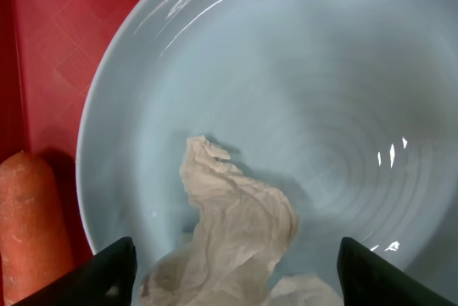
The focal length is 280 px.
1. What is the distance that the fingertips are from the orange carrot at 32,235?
2.9 in
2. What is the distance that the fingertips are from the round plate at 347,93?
3.1 in
